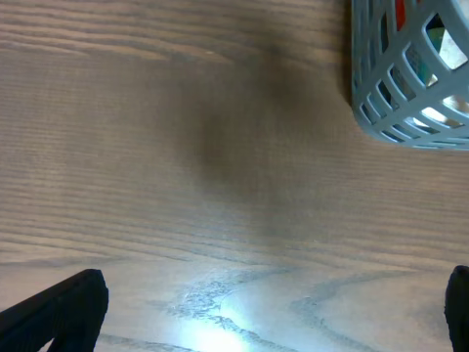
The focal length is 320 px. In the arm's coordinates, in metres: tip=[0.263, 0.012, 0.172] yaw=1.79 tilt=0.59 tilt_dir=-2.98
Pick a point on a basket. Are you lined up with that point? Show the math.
Basket: pixel (431, 110)
Going straight down, the gripper lands at: (246, 243)
Offset right in the picture ≈ 0.102 m
Offset up in the picture ≈ 0.082 m
Picture right, in the arm's axes = (cos(yaw), sin(yaw)) = (cos(1.79), sin(1.79)) = (-0.217, 0.976)
Picture up, in the arm's axes = (-sin(yaw), cos(yaw)) = (-0.976, -0.217)
Move = offset right * picture right + offset up * picture up = 0.102 * (-0.217, 0.976) + 0.082 * (-0.976, -0.217) = (-0.102, 0.082) m
Target = tip + move = (0.263, 0.012) + (-0.102, 0.082) = (0.161, 0.094) m
Distance to move = sqrt((-0.102)^2 + 0.082^2) = 0.131 m
Lined up (within 0.02 m)? 0.131 >= 0.02, so no
